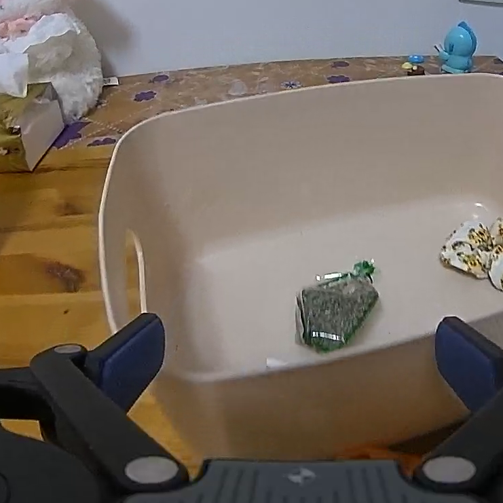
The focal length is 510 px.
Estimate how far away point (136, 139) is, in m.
0.294
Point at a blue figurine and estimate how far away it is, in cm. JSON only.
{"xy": [457, 49], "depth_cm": 64.0}
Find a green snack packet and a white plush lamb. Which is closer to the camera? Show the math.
Green snack packet: at (335, 312), depth ≈ 30.0 cm
White plush lamb: at (43, 29), depth ≈ 50.0 cm
Comparison: 30.0 < 50.0
Closer to the camera: green snack packet
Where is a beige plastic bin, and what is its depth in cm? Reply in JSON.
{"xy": [232, 180], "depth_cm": 34.7}
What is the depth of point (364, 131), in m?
0.359
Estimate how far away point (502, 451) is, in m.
0.063
